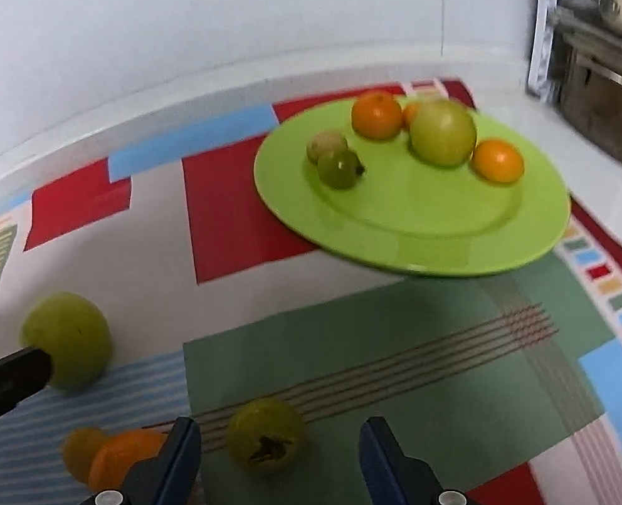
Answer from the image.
Prompt: Measure how far the surface at (246, 113) and the surface at (120, 118) are from each other. In centimetres, please.
Response: That's roughly 11.7 centimetres.

Prompt: Find how much deeper the surface at (123, 37) is than the surface at (253, 447) in this image. In centimetres, please.
Response: About 15.3 centimetres further away.

Prompt: What distance separates the surface at (211, 190) from the camera (centimetres)?
Response: 27.7 centimetres, roughly.

Prompt: Camera distance of the surface at (229, 179) (centimetres)?
Response: 28.4 centimetres.

